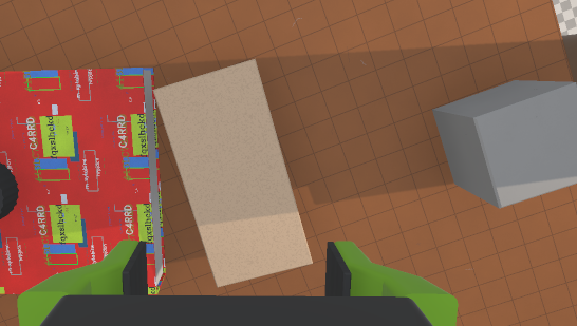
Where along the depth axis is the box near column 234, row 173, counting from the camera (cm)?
about 26.9 cm
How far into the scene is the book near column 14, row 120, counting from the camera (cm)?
about 27.0 cm
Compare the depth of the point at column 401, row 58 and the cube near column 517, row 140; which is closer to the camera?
the cube near column 517, row 140
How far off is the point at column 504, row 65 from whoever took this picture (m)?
about 0.327 m
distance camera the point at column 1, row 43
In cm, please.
about 28.8 cm
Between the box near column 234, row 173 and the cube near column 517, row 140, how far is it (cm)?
about 17.4 cm
